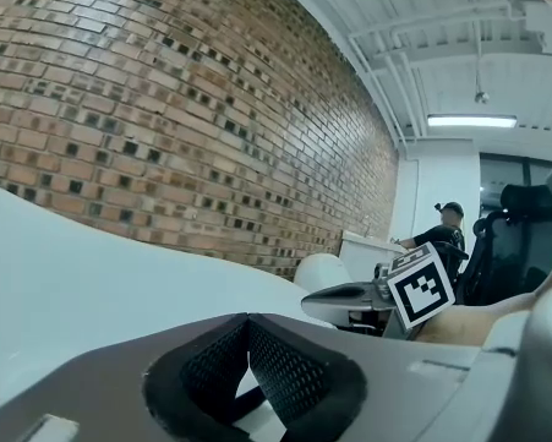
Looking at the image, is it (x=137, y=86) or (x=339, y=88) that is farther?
(x=339, y=88)

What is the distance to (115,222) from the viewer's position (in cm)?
49.3

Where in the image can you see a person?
[444, 232]

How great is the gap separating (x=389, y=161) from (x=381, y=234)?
3.745ft

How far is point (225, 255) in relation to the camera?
847 millimetres

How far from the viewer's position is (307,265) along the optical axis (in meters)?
1.09

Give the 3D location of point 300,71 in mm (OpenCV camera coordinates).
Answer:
(201, -983, 1038)

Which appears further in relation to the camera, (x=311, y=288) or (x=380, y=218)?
(x=380, y=218)

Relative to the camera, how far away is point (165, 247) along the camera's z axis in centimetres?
63.7

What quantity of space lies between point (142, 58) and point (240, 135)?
52.8 centimetres

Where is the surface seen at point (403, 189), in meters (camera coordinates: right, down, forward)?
(2.310, -0.551, 3.100)

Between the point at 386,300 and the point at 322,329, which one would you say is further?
the point at 386,300

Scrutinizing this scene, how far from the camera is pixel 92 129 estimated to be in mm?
382

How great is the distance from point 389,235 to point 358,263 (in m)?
2.01

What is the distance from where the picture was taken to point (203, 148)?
2.246ft

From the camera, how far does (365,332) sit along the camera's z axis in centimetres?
21.9

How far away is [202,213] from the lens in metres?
0.73

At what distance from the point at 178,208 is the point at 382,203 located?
8.883 feet
